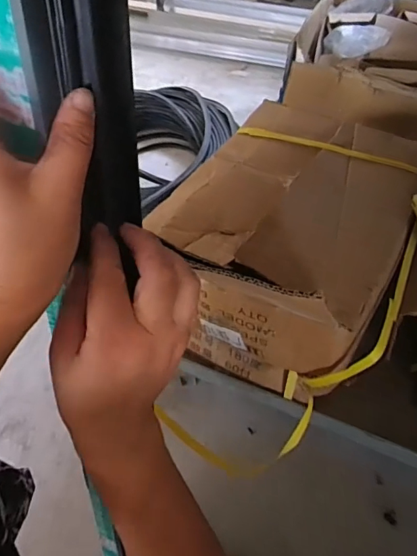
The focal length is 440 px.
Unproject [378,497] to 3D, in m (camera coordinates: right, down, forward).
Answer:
(0.259, 0.326, 0.692)

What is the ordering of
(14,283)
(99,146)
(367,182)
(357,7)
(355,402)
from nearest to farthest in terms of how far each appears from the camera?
(14,283) → (99,146) → (367,182) → (355,402) → (357,7)

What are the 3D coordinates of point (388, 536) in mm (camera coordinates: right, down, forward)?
(266, 373, 679)

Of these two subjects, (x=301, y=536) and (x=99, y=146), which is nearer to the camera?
(x=99, y=146)

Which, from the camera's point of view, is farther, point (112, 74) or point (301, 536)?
point (301, 536)

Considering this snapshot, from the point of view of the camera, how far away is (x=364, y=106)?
36.30 inches

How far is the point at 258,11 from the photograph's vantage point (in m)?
1.970

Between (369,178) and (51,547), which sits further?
(51,547)

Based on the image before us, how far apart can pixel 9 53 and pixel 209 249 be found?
11.85 inches

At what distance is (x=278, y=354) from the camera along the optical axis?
1.742 ft

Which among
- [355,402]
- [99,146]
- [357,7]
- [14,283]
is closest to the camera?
[14,283]

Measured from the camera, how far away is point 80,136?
0.808ft

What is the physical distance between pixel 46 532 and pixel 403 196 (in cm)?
68.6

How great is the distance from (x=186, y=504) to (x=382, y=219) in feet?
1.169

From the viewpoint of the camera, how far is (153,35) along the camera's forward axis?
2.029m

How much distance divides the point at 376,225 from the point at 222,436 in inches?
18.25

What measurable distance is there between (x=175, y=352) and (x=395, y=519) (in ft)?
1.827

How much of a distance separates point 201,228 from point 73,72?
290 millimetres

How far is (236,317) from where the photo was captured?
50.6cm

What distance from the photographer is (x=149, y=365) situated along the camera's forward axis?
29.0cm

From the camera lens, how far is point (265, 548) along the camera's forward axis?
0.676 metres

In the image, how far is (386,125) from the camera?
96.7 cm

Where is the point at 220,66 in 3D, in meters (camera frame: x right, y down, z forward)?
(0.049, -0.864, 1.716)
